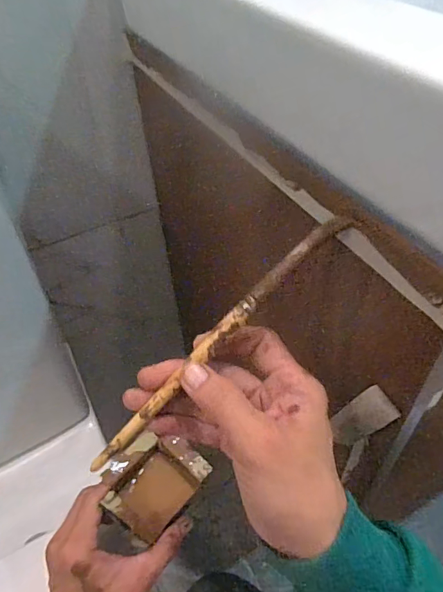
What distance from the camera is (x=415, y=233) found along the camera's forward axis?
22.2cm

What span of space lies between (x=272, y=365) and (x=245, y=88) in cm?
18.5

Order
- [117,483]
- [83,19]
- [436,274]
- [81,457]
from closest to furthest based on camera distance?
[436,274], [117,483], [83,19], [81,457]

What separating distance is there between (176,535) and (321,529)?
0.196 meters

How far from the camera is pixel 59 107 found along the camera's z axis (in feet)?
1.577

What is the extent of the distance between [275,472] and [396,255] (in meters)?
0.126

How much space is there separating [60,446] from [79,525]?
19.6 cm

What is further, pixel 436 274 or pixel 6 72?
pixel 6 72

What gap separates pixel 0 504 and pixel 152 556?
0.238 metres

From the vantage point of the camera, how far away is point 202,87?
36.5 cm

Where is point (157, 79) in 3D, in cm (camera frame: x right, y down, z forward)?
(-6.0, -20.2, 43.5)

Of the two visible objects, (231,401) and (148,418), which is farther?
(148,418)

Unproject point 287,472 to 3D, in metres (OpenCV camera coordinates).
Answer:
(0.033, 0.088, 0.224)

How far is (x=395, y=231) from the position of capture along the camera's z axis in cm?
23.2

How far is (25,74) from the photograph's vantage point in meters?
0.448

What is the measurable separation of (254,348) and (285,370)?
0.025 m

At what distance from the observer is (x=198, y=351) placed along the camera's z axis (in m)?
0.266

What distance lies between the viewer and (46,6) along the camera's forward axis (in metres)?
0.428

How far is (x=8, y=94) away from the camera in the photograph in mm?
449

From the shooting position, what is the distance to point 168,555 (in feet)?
1.218

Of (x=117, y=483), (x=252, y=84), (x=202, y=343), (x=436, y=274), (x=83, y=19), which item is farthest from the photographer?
(x=83, y=19)

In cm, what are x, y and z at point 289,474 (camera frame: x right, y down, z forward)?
(3.4, 8.9, 22.4)
